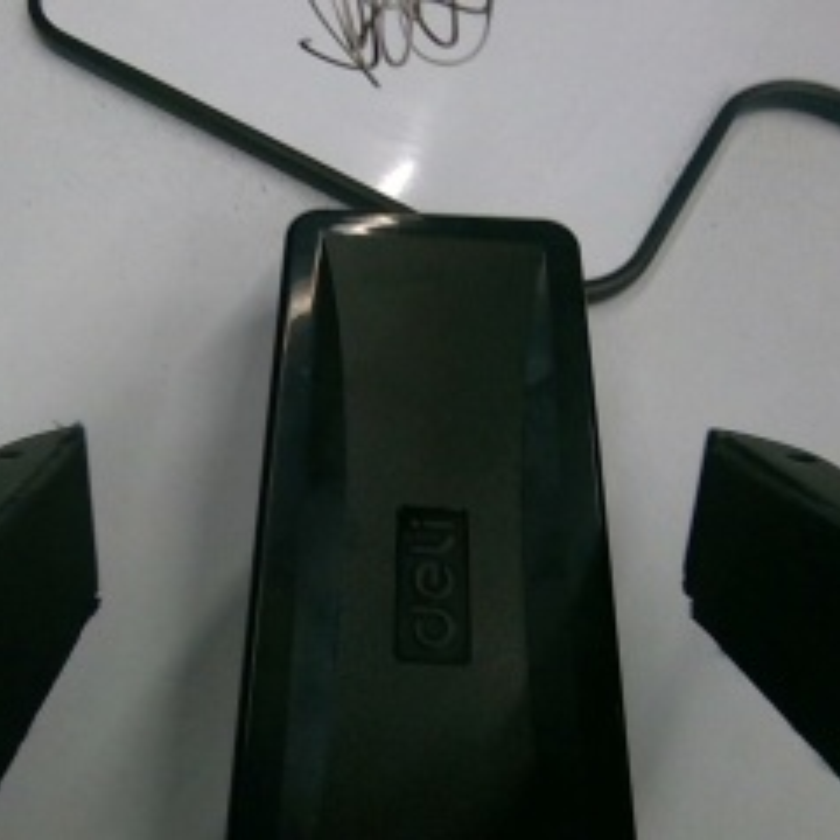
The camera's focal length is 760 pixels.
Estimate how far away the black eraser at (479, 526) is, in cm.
10.6
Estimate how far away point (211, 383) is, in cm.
15.0
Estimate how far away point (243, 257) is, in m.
0.16
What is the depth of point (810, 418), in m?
0.14
